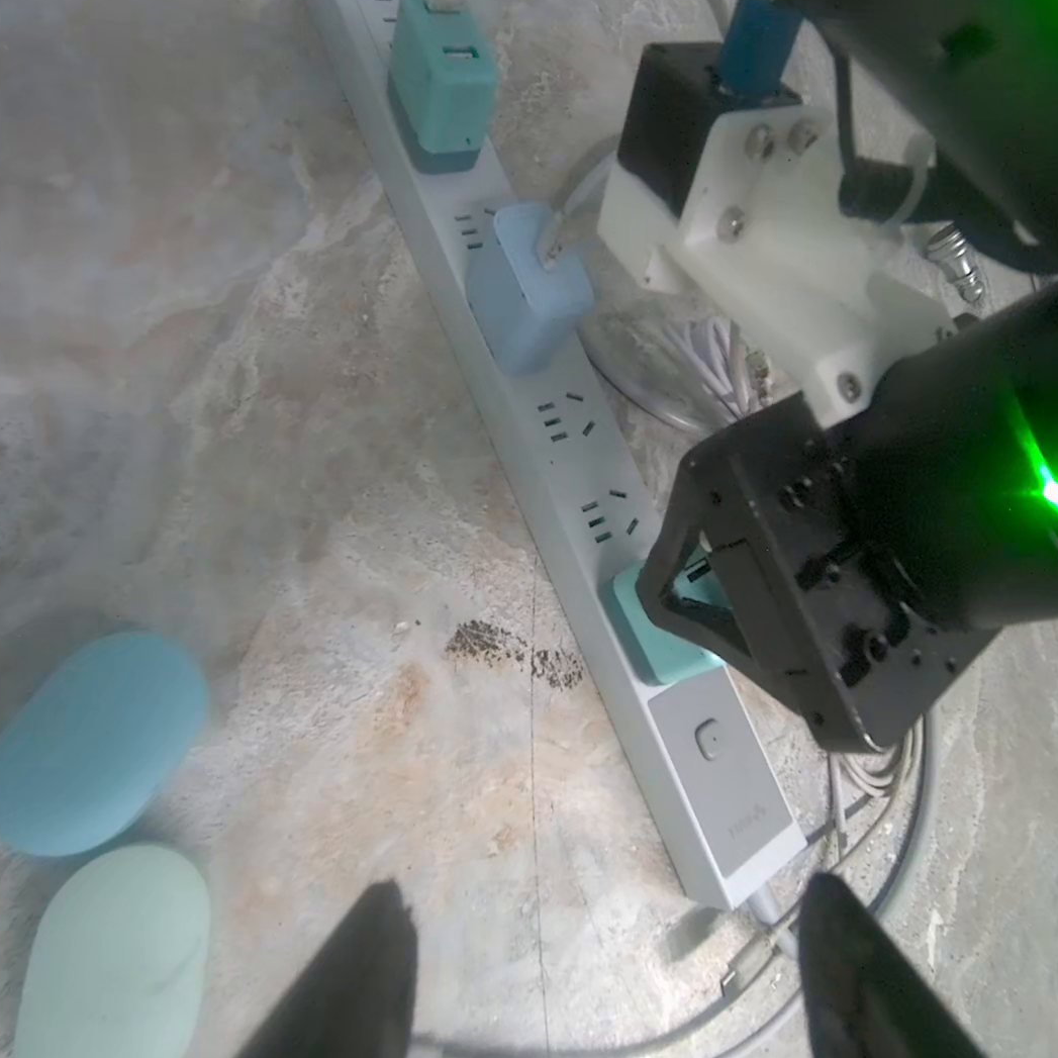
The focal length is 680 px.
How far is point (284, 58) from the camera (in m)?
0.311
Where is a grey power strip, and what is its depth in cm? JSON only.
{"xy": [712, 794], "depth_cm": 25.5}
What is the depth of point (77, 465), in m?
0.231
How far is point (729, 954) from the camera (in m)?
0.271
